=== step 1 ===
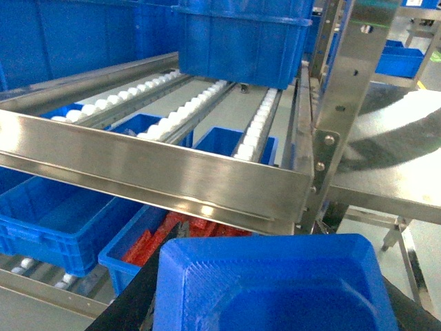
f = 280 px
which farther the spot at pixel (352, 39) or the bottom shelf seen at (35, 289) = the bottom shelf seen at (35, 289)
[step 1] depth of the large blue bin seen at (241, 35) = 0.697 metres
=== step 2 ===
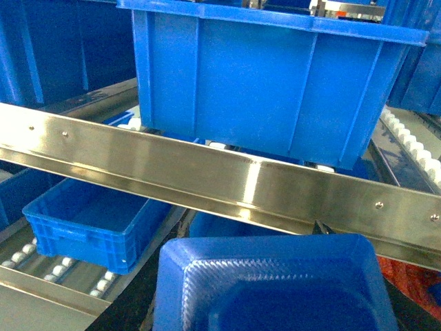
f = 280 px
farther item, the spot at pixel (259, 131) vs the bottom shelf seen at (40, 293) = the bottom shelf seen at (40, 293)
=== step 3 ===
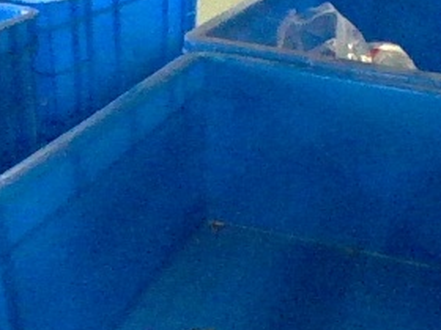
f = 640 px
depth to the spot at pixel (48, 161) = 0.344 metres
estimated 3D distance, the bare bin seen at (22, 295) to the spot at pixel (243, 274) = 0.221 metres
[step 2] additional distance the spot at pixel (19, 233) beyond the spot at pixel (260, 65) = 0.552 metres
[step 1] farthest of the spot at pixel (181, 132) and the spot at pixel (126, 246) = the spot at pixel (126, 246)
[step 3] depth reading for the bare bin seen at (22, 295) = 0.335 metres
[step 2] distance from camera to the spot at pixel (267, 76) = 0.325 metres
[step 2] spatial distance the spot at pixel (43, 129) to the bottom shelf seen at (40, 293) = 0.643 metres
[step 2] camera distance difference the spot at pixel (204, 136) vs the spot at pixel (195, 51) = 0.062 metres
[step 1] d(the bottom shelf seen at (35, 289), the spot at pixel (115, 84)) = 0.597 metres
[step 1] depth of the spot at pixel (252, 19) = 0.668 metres
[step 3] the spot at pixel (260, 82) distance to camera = 0.523 metres
